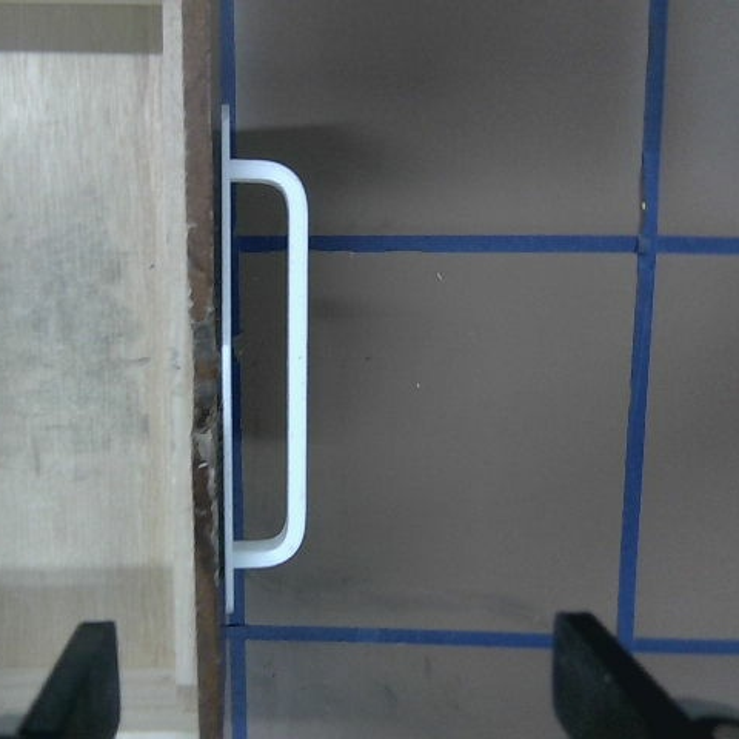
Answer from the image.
From the tips of the fingers, how far forward along the approach axis is the white handle? Reply in plain English. -> Something like 13.9 centimetres.
In order to align with the white handle, should the arm translate left or right? Reply in plain English. -> Hmm, left.
